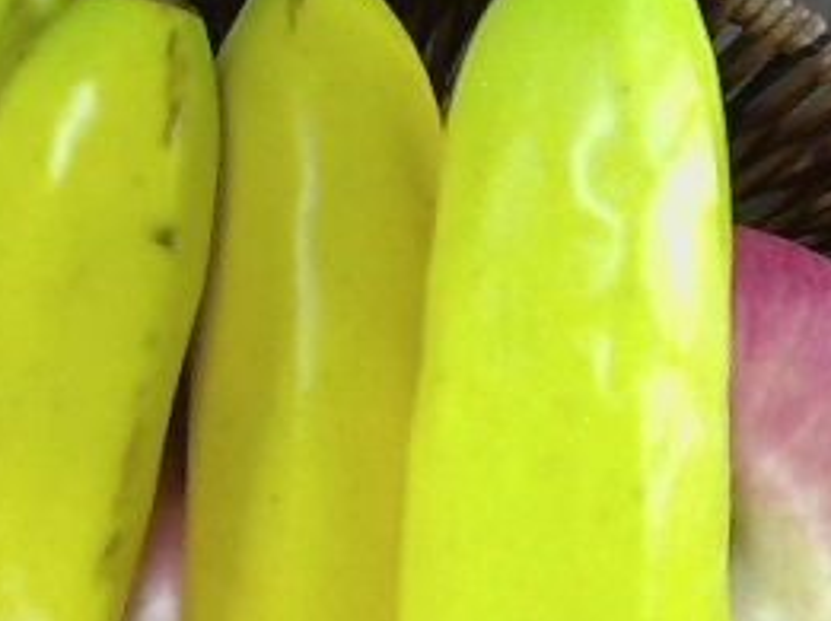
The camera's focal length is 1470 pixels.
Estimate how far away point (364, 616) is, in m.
0.19
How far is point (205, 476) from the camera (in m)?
0.20
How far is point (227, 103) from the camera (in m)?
0.21
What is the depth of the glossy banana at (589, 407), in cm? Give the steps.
Physical size ≈ 3.7 cm
Edge pixels: (415, 411), (724, 404)
Apparent size = √((724 - 415)² + (411 - 404)²) = 309 px
Distance = focal length × physical size / apparent size = 1470 × 3.7 / 309 = 17.6 cm
